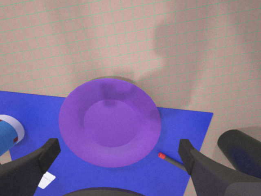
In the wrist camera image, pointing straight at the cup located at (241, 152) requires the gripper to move down.
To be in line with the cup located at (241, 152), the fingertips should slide 19.3cm to the right.
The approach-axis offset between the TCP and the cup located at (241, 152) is 8.2cm.
